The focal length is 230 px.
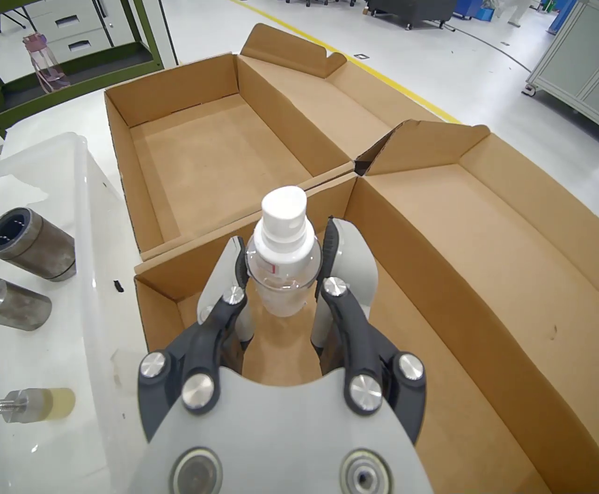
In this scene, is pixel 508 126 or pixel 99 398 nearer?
pixel 99 398

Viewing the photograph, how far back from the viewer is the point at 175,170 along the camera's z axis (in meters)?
0.306

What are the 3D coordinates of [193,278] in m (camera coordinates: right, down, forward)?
(-0.090, 0.036, 0.202)

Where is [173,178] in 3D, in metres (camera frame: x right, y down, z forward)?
(-0.161, -0.080, 0.298)

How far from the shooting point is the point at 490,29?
250.4cm

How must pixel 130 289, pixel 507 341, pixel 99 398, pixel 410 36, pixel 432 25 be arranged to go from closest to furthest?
pixel 99 398, pixel 507 341, pixel 130 289, pixel 410 36, pixel 432 25

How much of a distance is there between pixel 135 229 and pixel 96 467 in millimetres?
193

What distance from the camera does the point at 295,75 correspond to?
0.382m

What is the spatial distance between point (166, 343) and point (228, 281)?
0.106 meters

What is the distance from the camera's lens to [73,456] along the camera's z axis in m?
0.156

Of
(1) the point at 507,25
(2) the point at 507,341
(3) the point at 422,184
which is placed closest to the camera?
(2) the point at 507,341

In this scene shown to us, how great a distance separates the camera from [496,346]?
0.151 metres

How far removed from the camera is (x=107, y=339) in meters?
0.125

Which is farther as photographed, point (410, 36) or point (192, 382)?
point (410, 36)

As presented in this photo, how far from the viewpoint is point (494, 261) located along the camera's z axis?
0.181m

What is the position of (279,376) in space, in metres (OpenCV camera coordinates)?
(-0.011, 0.116, 0.185)

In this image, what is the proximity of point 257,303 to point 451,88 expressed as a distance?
2205 mm

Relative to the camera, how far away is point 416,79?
1635 millimetres

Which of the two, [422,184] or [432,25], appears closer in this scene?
[422,184]

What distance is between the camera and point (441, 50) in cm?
198.5

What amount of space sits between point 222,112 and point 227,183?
16.4cm

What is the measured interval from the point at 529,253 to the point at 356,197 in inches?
7.36

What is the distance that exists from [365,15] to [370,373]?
3788 millimetres
